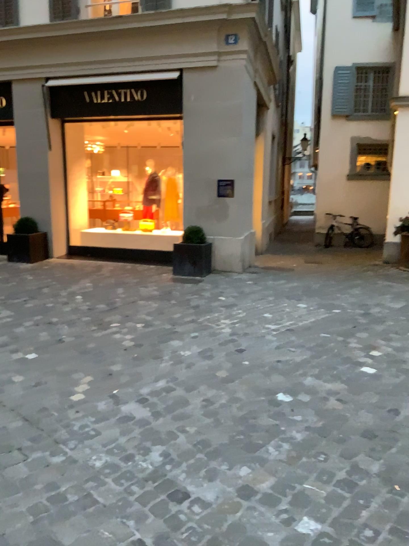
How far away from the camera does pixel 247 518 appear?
1865 millimetres

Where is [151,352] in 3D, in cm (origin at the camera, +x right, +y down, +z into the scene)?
(-43, 69, 371)

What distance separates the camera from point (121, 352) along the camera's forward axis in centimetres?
371

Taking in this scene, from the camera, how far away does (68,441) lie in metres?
2.42

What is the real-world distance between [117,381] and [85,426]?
1.95ft

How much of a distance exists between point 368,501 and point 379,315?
3.17 metres

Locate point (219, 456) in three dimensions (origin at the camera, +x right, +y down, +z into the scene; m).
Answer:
(0.08, 0.95, 2.28)

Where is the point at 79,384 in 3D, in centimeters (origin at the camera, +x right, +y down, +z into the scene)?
(-85, 80, 311)

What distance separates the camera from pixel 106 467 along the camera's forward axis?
219 centimetres

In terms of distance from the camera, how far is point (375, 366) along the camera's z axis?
340 cm

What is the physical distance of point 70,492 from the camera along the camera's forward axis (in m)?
2.01

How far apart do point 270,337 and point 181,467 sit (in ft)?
6.76

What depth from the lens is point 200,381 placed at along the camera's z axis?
3156mm

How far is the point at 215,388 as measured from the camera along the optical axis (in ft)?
10.0

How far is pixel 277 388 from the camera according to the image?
3.05m

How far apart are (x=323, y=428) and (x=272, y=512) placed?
0.75m

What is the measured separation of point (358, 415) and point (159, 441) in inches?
46.1
